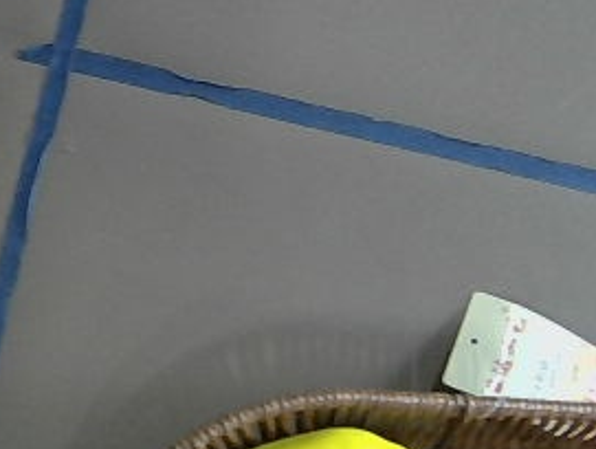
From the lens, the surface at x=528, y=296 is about 44.9 cm away.
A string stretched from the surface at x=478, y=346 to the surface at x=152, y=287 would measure 13.5 cm.
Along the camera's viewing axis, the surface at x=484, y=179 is 44.5 cm out.
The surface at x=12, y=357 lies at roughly 40.5 cm from the camera.
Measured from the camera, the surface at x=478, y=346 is 43.6 cm away.
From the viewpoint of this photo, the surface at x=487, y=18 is 44.4 cm away.
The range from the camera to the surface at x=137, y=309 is 41.5 cm.
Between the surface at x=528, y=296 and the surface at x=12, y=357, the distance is 21.6 cm.
